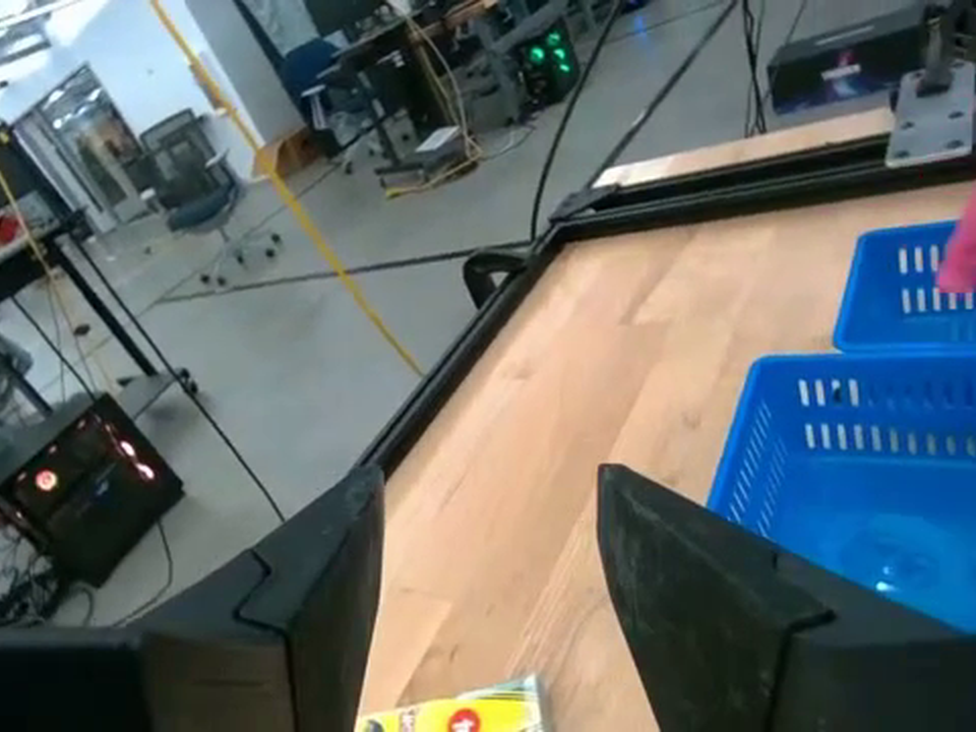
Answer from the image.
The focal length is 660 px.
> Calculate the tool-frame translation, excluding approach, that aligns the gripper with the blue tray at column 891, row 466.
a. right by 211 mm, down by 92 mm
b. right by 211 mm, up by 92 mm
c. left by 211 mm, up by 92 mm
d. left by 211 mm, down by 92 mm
a.
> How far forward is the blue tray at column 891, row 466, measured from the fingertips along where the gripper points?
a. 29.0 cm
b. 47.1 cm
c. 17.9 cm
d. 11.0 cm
c.
